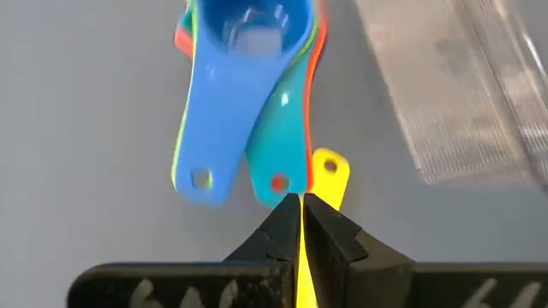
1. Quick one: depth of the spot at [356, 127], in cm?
~20.6cm
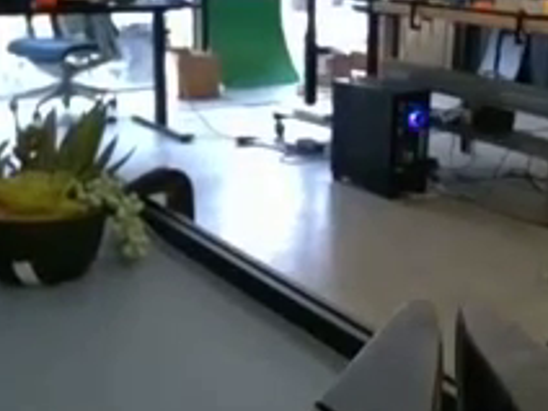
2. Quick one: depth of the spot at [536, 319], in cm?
~234.1cm
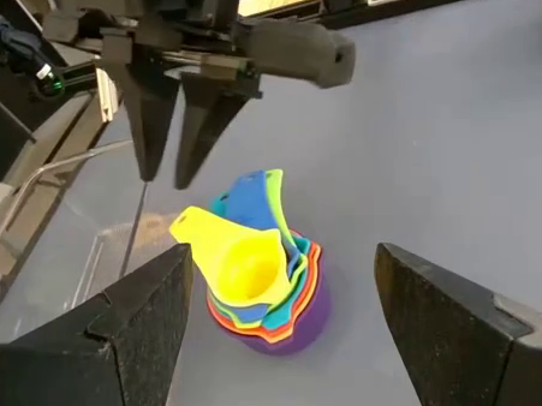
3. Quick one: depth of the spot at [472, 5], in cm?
~48.1cm
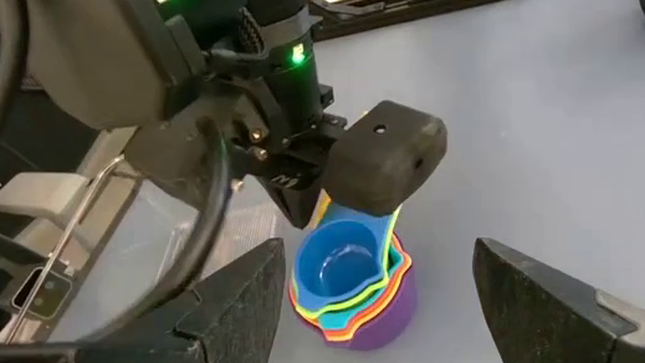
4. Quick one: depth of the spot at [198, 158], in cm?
~18.1cm
